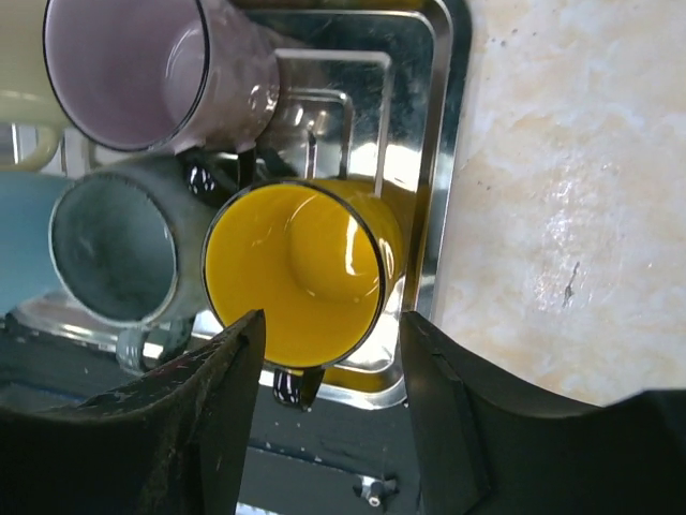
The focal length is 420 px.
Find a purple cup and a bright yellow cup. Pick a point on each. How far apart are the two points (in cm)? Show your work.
Purple cup: pixel (167, 75), depth ~ 26.9 cm
Bright yellow cup: pixel (303, 251), depth ~ 26.7 cm
Gap in the image plane ~ 14.4 cm
Depth gap = 26.9 - 26.7 = 0.2 cm
Distance = sqrt(gap in the image plane**2 + depth gap**2) = sqrt(14.4**2 + 0.2**2) = 14.4 cm
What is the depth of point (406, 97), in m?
0.24
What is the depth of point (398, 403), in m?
0.28
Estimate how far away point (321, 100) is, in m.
0.25
